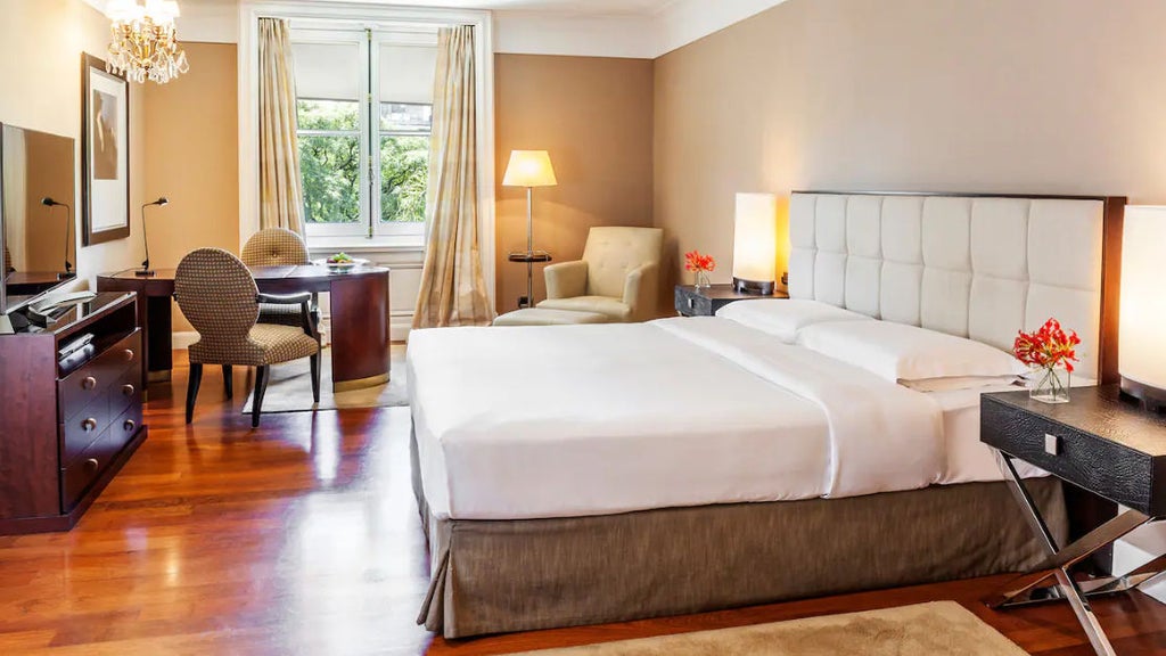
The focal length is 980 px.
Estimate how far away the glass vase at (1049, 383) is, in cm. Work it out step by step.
Opposite edges: (1028, 385), (1070, 385)
Actual size: about 11.6 cm
Apparent size = 1070 - 1028 = 42 px
Distance from the camera = focal length * actual size / apparent size = 980 * 11.6 / 42 = 270.7 cm
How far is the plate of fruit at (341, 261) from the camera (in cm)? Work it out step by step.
Opposite edges: (313, 262), (370, 262)
Actual size: about 34.6 cm
Apparent size = 370 - 313 = 57 px
Distance from the camera = focal length * actual size / apparent size = 980 * 34.6 / 57 = 594.9 cm
